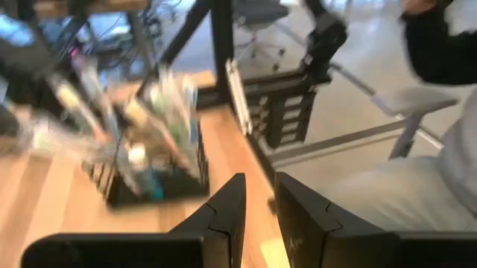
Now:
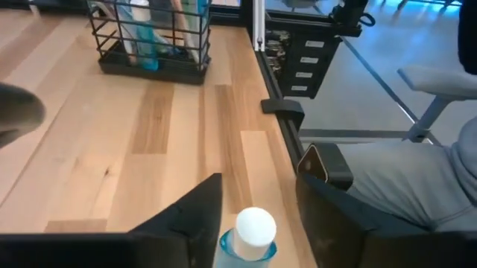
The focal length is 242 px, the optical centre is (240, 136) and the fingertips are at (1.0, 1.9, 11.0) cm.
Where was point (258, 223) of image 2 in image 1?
out of view
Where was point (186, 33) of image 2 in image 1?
[184, 160]
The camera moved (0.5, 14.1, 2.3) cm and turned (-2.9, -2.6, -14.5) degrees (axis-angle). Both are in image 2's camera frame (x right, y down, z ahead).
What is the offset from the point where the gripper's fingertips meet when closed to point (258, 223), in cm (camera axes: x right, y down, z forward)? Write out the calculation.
In image 1: out of view, so can't triangulate
Depth by eye ~ 12.8 cm
Right of the camera = (x - centre x) * depth / focal length = (258 - 240) * 12.8 / 242 = 1.0 cm
Down from the camera = (y - centre y) * depth / focal length = (223 - 136) * 12.8 / 242 = 4.6 cm
From the fingertips = (right, down, depth) - fingertips = (1.0, 4.6, 12.8) - (1.0, 1.9, 11.0) = (0.0, 2.7, 1.8) cm
Between the fingers? no
